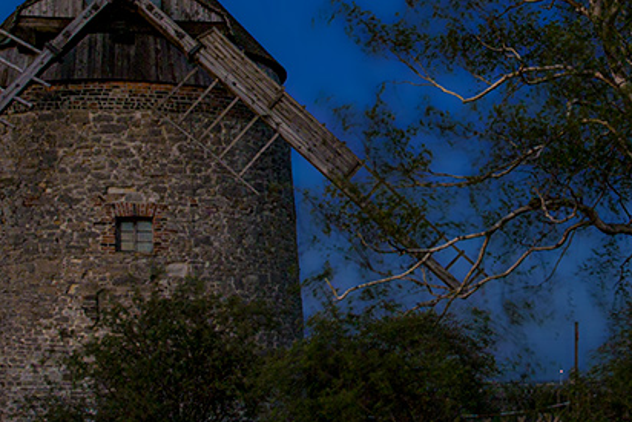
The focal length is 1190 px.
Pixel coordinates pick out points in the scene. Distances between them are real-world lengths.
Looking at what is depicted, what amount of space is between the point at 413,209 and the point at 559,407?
9.76 feet

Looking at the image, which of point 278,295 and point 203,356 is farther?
point 278,295

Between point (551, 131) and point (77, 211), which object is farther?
point (77, 211)

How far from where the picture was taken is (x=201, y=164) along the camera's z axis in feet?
63.0

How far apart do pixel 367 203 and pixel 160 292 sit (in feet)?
14.7

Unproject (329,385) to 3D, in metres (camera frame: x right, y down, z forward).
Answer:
(0.16, 1.96, 13.73)

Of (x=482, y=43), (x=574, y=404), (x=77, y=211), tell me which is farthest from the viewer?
(x=77, y=211)

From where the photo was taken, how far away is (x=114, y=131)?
749 inches

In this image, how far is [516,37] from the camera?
15340mm

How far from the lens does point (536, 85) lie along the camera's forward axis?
49.0 feet

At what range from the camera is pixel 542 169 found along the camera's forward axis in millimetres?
14921

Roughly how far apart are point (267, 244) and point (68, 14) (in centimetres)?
499

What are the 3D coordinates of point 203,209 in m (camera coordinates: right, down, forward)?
(-1.78, -0.04, 19.15)

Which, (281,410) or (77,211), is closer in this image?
(281,410)

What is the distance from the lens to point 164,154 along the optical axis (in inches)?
751

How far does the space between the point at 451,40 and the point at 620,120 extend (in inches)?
110

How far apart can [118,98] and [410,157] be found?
19.3 feet

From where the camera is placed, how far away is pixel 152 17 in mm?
18985

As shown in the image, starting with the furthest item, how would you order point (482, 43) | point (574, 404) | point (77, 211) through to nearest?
point (77, 211) → point (482, 43) → point (574, 404)

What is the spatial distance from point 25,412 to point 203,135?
4961 millimetres

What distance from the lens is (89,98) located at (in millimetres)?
19134

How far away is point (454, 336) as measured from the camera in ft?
45.6

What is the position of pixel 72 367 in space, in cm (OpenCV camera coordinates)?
(-305, 195, 1554)
